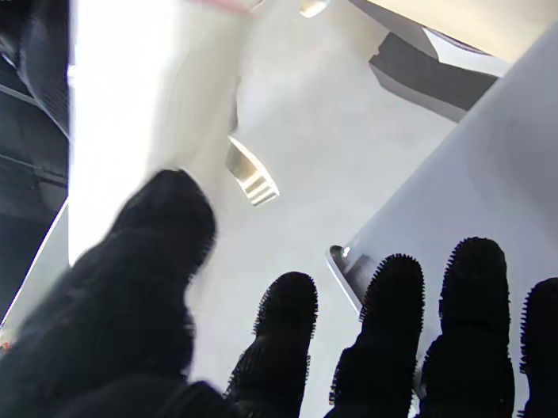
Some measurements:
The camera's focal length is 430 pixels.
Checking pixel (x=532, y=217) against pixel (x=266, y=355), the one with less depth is pixel (x=266, y=355).
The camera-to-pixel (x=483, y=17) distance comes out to 42 cm.
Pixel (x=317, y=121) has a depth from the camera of 80 cm.
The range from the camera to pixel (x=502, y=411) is 10 cm.
